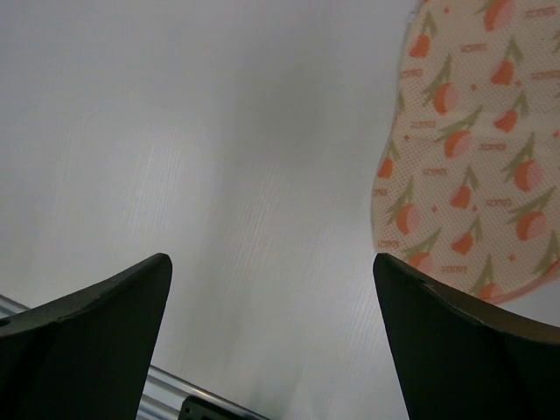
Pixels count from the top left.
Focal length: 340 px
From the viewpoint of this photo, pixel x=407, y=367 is 0.113 m away.
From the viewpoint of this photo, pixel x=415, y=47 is 0.321 m away.
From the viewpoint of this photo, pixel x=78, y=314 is 0.081 m away.
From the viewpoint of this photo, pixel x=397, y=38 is 0.342 m away.
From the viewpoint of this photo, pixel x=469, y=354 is 0.077 m away.
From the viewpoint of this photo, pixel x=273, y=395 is 0.413 m away.
